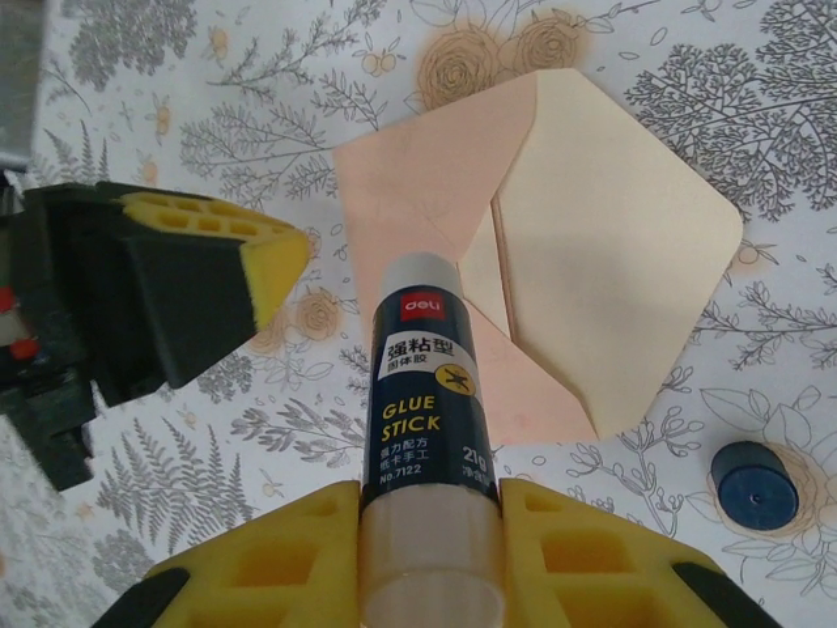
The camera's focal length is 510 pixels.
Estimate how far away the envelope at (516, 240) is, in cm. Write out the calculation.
True size ≈ 17.2 cm
Endpoints: (386, 129), (669, 372)
Apparent size = √((669 − 386)² + (372 − 129)²) = 373 px
Depth = focal length × true size / apparent size = 510 × 17.2 / 373 = 23.5 cm
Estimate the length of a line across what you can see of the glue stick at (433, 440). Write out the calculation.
True size ≈ 2.2 cm
Endpoints: (366, 442), (486, 439)
Apparent size = √((486 − 366)² + (442 − 439)²) = 120 px
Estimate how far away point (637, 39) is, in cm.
20.5
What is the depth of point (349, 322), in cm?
27.5
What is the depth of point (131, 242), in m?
0.147
